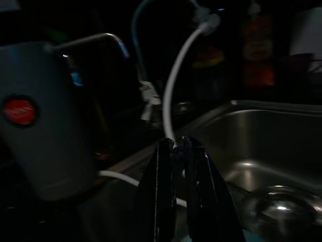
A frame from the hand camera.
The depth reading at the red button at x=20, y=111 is 293 mm.
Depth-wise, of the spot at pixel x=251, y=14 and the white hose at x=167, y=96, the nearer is the white hose at x=167, y=96.
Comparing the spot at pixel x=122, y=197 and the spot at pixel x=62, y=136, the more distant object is the spot at pixel x=122, y=197.
